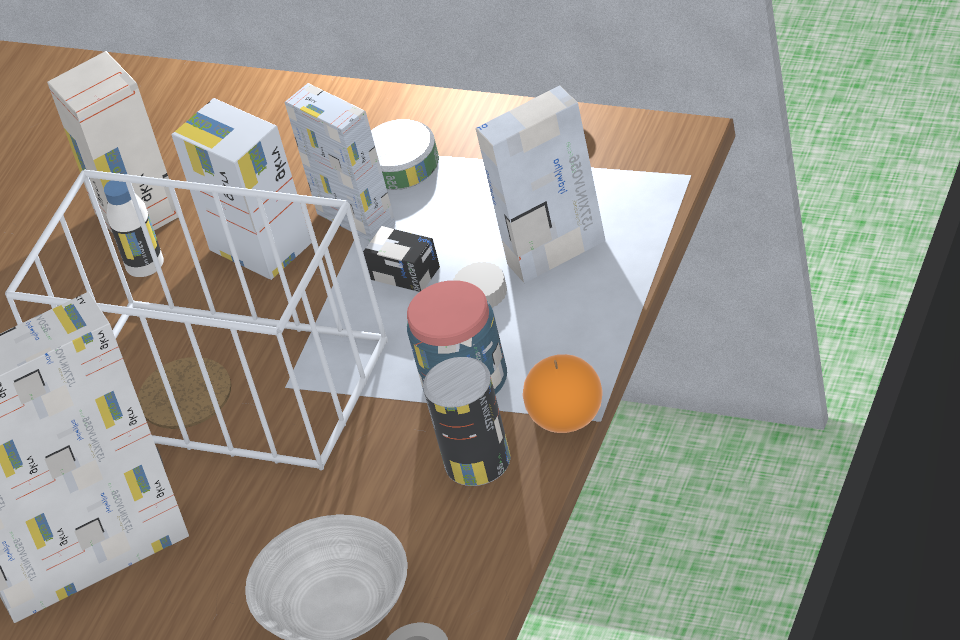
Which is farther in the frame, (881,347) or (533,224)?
(881,347)

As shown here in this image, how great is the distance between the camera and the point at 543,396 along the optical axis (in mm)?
2843

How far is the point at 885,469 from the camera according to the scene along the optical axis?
2.568 meters

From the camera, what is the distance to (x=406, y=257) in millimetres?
3046

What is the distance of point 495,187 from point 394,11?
50.8cm

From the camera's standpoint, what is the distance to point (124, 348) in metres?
3.088

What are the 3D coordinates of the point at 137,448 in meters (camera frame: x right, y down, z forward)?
(-0.327, 0.123, 2.778)

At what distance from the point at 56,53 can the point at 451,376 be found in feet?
2.980

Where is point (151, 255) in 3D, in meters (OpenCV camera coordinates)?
(-0.344, -0.068, 3.052)

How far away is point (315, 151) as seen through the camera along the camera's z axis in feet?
10.153

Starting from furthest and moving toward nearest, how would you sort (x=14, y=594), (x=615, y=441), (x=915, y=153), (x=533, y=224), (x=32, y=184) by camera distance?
(x=915, y=153)
(x=615, y=441)
(x=32, y=184)
(x=533, y=224)
(x=14, y=594)

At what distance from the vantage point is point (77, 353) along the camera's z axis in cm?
267.4

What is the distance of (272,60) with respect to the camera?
355.0 centimetres

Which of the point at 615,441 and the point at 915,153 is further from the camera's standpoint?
the point at 915,153

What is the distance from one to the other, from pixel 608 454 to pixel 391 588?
3.254ft

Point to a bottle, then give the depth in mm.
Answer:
(131,230), 3117 mm

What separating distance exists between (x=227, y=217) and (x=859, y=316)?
3.460 feet

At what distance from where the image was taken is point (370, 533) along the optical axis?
2.795 meters
